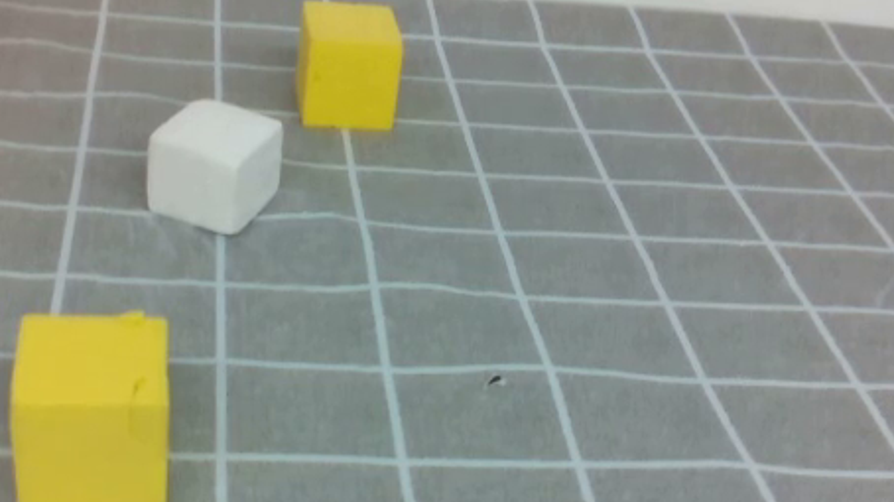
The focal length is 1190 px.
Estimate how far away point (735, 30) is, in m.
0.554
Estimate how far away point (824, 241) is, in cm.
41.9
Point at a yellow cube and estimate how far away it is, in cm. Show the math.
Location: (91, 373)
Opposite edges: (10, 415), (168, 415)
Span in pixels = 168 − 10 = 158 px
Actual span ≈ 3.4 cm
Distance from the camera = focal length × actual span / span in pixels = 1190 × 3.4 / 158 = 25.6 cm
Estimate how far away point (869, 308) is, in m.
0.389
